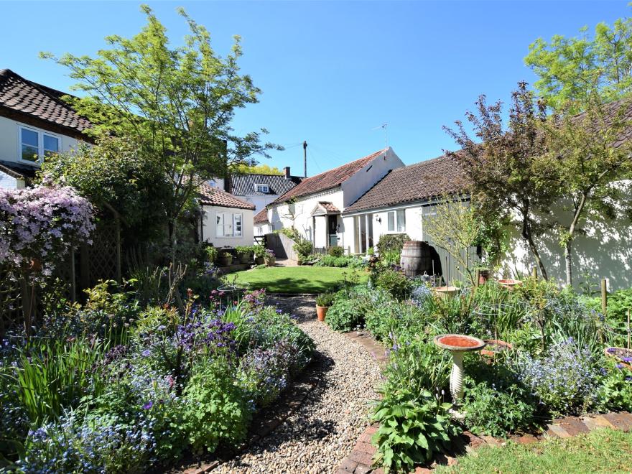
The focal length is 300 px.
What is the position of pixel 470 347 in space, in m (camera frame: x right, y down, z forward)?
(1.65, 1.18, 3.24)

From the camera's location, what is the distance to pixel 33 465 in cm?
221

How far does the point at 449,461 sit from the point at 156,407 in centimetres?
277

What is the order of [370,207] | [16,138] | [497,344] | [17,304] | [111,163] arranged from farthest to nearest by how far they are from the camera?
[370,207]
[16,138]
[111,163]
[17,304]
[497,344]

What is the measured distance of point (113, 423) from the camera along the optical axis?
2.69 metres

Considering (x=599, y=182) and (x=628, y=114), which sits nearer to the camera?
(x=599, y=182)

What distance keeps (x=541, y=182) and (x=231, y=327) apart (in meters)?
7.07

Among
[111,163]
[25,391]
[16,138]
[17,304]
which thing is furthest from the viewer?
[16,138]

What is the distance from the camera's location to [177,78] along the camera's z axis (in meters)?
8.38

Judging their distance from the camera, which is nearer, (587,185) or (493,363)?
(493,363)

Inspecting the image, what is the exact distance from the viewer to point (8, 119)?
10.2m

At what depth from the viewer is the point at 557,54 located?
17922 millimetres

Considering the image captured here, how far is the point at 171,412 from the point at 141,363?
94 cm

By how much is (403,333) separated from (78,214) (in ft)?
18.6

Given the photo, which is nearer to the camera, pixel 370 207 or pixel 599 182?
pixel 599 182

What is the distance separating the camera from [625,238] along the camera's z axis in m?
6.77

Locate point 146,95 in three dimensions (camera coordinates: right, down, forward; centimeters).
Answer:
(-487, -406, 868)

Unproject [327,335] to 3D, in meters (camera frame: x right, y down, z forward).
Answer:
(0.25, 2.09, 6.43)

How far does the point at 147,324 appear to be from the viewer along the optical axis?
4.02 metres

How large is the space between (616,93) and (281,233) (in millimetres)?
21837

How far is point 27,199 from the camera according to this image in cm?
445

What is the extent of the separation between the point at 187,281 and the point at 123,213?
2.33 metres

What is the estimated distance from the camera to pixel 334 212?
20625mm
